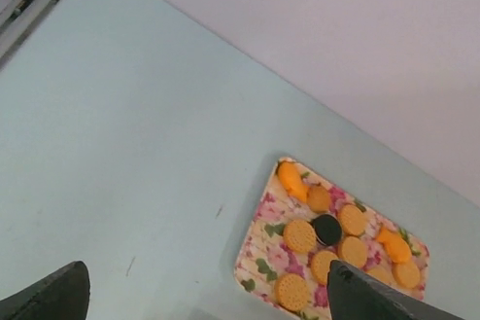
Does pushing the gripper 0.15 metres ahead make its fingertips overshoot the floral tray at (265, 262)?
no
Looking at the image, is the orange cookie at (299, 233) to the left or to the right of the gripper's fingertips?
right
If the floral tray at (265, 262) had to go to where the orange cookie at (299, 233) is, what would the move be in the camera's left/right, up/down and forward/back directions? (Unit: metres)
right 0.050 metres, up 0.037 metres and forward 0.023 metres
